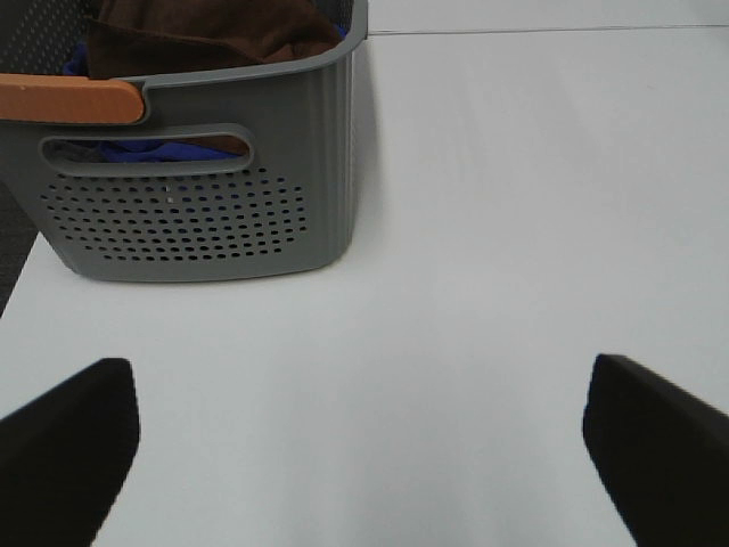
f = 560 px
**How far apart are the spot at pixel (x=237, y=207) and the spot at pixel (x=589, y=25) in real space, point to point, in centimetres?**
That's roughly 53.0 centimetres.

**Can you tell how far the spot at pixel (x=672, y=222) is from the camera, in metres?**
Approximately 0.477 metres.

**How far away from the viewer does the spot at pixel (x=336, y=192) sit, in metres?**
Estimated at 0.386 metres.

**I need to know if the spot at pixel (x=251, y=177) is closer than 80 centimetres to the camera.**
yes

